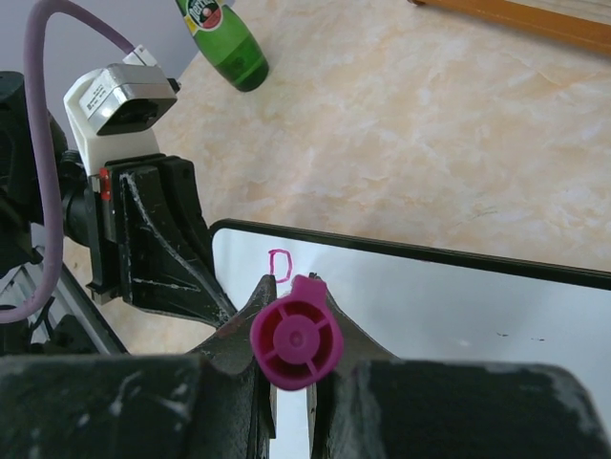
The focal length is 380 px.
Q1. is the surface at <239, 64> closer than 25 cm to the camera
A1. no

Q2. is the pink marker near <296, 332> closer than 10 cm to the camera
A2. yes

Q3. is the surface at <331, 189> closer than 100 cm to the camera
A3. yes

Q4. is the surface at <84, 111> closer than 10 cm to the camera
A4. no

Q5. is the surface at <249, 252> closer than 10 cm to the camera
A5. no

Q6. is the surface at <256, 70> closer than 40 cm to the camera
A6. no

